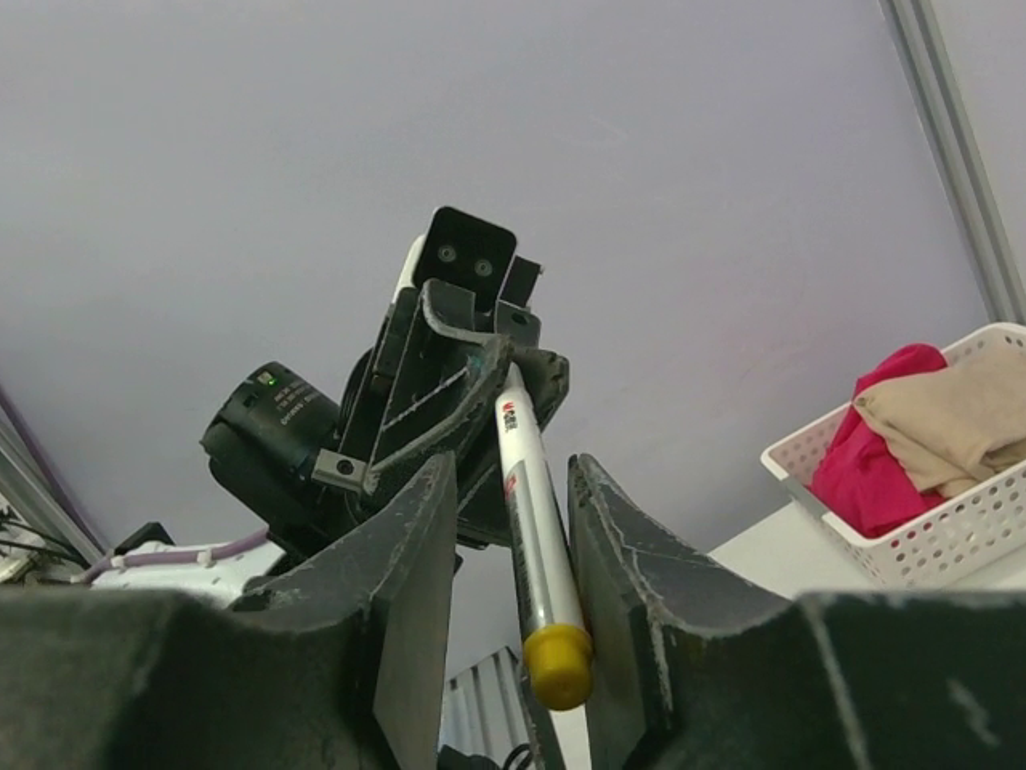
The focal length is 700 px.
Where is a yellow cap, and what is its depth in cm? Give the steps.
Position in the image: (558, 648)
Endpoints: (556, 624), (559, 709)
Size in the image = sqrt((559 - 556)^2 + (709 - 624)^2) = 85 px
Actual size ≈ 1.1 cm
Depth = focal length * actual size / size in the image = 700 * 1.1 / 85 = 9.1 cm
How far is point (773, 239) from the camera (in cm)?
76.5
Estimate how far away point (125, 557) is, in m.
0.47
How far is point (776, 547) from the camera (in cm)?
73.6
